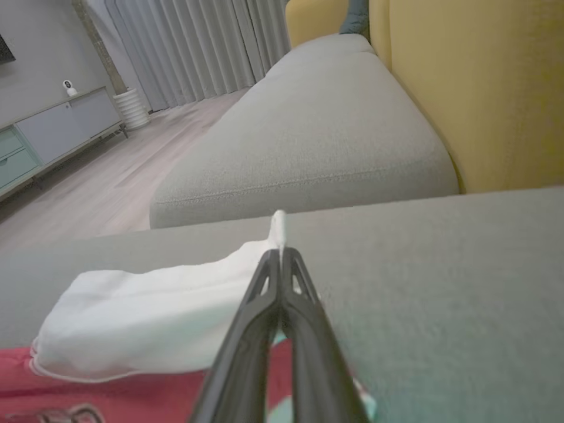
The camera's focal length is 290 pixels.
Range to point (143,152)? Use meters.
Somewhere near 2.280 meters.
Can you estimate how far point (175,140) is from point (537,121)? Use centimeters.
Around 236.4 centimeters, point to point.
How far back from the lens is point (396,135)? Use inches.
Its depth is about 19.1 inches.
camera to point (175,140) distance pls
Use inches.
92.3 inches.
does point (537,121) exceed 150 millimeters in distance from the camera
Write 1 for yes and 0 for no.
1
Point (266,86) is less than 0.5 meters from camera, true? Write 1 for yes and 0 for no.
0
